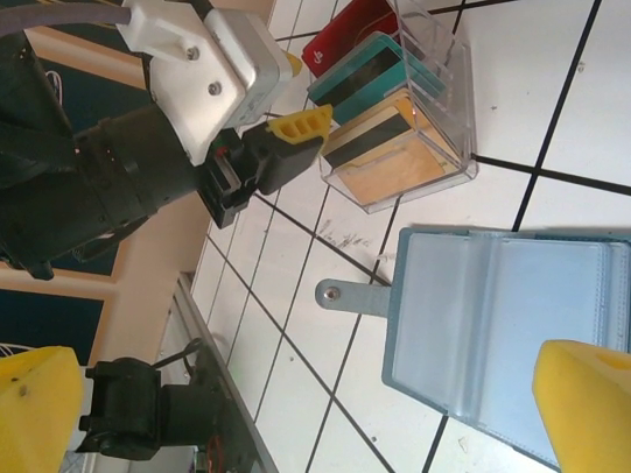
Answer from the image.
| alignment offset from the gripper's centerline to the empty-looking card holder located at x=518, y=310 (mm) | 105 right, 75 down |
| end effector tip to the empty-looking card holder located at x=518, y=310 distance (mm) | 168 |
